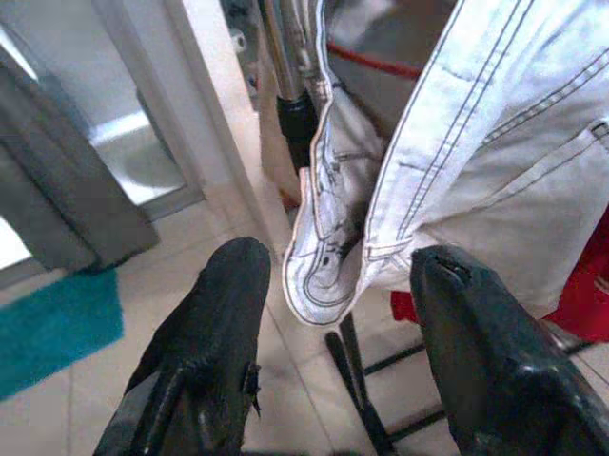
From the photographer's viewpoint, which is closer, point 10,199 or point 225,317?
point 225,317

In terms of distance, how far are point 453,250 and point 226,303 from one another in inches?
2.00

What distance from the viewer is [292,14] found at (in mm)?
252

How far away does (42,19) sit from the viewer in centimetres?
91.7

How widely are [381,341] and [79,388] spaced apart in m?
0.76

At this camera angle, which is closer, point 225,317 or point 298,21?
point 225,317

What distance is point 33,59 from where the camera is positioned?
93.3 centimetres

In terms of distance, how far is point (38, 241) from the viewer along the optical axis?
0.99 metres

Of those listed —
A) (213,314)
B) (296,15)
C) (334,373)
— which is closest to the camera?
(213,314)

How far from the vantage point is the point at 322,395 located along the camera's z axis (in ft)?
2.88

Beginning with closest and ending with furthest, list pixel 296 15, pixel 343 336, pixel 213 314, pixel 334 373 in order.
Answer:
pixel 213 314
pixel 296 15
pixel 343 336
pixel 334 373

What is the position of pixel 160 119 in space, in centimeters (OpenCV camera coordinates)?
(-43.6, -32.4, 113.0)

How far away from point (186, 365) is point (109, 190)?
3.587 ft

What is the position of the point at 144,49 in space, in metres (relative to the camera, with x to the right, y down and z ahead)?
(-0.416, -0.455, 0.969)

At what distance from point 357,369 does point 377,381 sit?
22.3cm

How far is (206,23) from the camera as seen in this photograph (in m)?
0.69

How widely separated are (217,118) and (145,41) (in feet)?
0.96

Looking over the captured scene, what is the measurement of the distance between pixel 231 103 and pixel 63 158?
0.45 m

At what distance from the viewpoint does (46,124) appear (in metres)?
0.87

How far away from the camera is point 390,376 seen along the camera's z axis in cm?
87.5

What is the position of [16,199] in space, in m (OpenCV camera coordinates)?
(-0.694, -0.073, 0.911)

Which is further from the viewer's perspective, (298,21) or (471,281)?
(298,21)

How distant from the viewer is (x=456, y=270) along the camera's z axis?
7.7 centimetres
